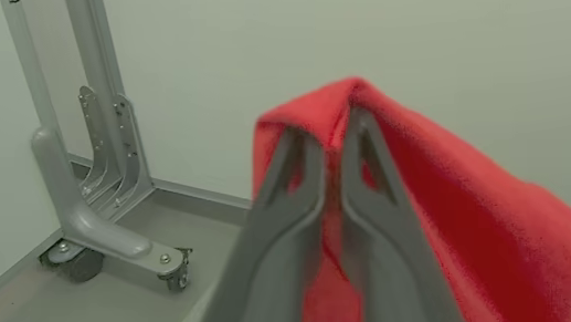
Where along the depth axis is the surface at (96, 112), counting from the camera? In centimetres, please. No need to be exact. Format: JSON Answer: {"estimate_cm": 91}
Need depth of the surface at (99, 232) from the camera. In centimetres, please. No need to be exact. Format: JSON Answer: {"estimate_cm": 85}
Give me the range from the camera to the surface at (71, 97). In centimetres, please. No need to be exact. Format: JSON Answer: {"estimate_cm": 91}
